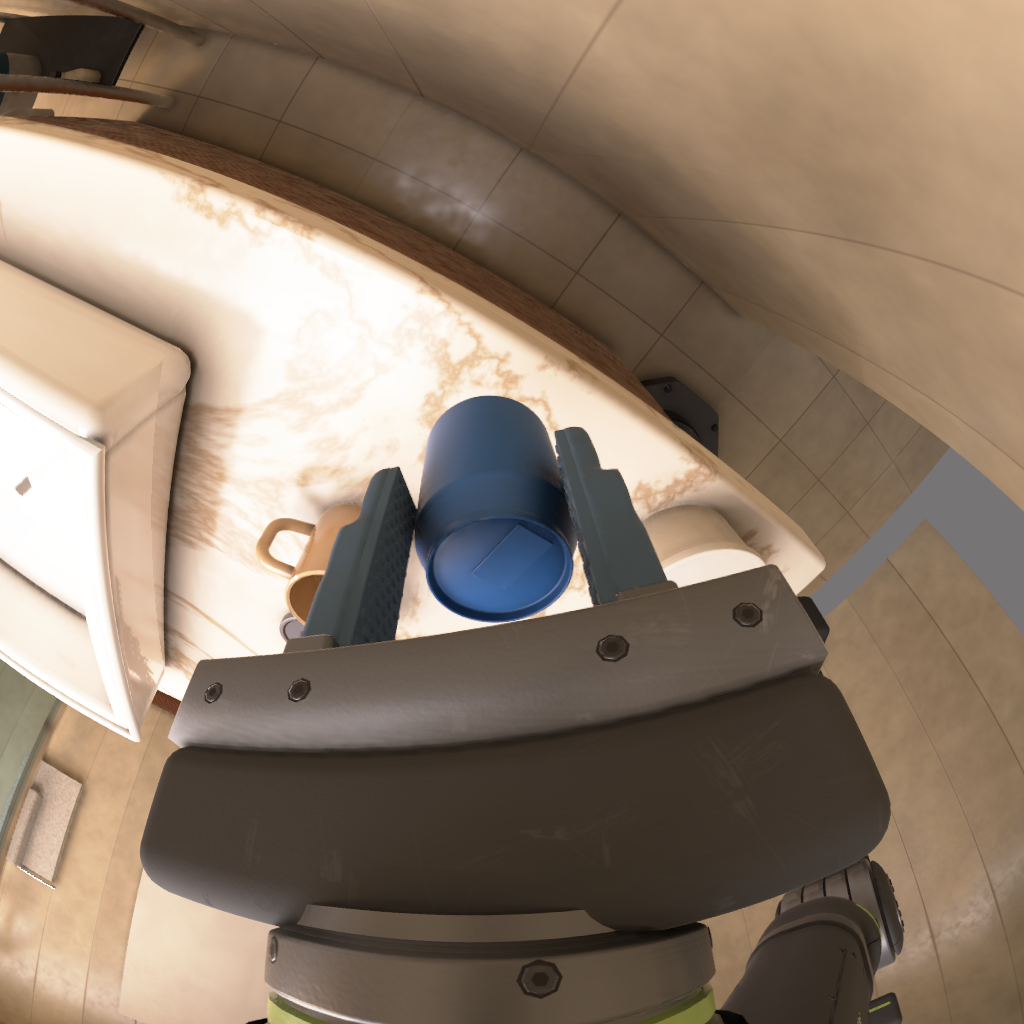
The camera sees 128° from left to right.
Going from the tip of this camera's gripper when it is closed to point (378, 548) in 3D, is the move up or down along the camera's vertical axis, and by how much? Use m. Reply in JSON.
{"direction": "down", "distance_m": 0.023}

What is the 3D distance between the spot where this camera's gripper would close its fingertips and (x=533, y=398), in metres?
0.189

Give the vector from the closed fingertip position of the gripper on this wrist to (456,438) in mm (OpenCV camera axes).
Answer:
(-10, -13, 8)

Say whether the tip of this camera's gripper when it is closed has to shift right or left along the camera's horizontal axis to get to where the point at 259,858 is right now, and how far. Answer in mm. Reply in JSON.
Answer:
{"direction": "left", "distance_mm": 23}

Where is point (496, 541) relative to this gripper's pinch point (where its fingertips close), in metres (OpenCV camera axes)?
(0.005, 0.022, -0.016)

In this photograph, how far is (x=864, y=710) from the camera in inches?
62.08

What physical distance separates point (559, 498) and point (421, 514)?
4.4cm

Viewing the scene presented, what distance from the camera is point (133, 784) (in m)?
1.736

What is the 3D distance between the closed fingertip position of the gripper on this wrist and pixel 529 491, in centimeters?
2.4

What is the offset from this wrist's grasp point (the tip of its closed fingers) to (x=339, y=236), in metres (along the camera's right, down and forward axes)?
(-0.108, -0.175, 0.106)

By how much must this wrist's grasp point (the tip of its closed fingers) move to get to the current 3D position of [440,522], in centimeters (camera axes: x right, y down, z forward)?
(-1.1, 1.6, -1.8)

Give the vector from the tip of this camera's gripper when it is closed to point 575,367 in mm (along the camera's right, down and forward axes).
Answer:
(58, -95, 176)

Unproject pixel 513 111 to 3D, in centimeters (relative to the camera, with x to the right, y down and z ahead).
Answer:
(0.3, -71.6, 60.2)

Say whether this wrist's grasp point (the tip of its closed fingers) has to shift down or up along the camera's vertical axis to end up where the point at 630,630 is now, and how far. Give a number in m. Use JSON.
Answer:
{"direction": "down", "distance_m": 0.030}

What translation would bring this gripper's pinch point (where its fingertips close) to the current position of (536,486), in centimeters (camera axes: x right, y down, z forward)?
(1.8, 0.6, -1.5)

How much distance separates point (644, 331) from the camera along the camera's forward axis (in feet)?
3.838

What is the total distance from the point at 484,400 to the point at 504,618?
0.285 ft

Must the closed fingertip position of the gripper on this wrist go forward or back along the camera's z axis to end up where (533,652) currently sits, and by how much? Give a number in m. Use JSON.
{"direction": "back", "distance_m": 0.089}

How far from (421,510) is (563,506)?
0.045 m

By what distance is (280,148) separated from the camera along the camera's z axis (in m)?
0.806
